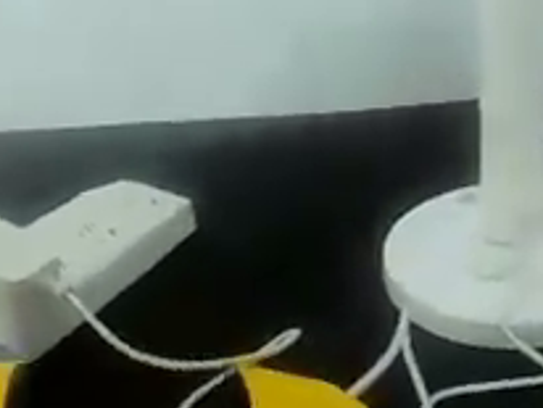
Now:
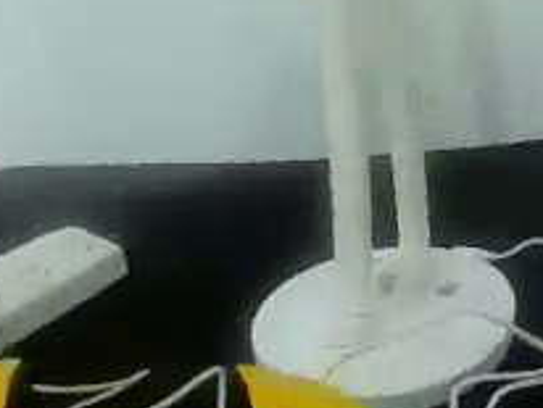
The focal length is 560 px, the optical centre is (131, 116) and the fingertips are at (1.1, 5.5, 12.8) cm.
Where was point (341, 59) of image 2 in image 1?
out of view
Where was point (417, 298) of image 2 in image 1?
out of view
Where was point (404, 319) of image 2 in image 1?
[542, 244]
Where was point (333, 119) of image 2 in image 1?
[486, 43]
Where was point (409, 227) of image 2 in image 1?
[535, 158]
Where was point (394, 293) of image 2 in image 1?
[525, 221]
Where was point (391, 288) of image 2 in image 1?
[522, 216]
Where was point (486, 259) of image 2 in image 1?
out of view
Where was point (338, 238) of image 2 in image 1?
[486, 162]
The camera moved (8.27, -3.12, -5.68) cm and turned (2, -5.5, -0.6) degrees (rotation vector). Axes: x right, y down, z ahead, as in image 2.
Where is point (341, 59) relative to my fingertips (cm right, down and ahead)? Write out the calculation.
Match in image 1: out of view, so can't triangulate
Estimated depth ≈ 24.0 cm
Right of the camera ≈ 9.5 cm
Down from the camera ≈ -2.6 cm
Offset = (right, down, depth) - fingertips = (9.5, -2.6, 24.0) - (1.1, 5.5, 12.8) = (8.4, -8.1, 11.2) cm
Would the fingertips close on that exact spot? no
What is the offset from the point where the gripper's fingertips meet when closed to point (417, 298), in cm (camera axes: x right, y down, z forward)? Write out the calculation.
Match in image 1: out of view, so can't triangulate
Estimated depth ≈ 25.9 cm
Right of the camera ≈ 15.3 cm
Down from the camera ≈ 9.7 cm
Offset = (right, down, depth) - fingertips = (15.3, 9.7, 25.9) - (1.1, 5.5, 12.8) = (14.2, 4.2, 13.1) cm
Would the fingertips close on that exact spot? no
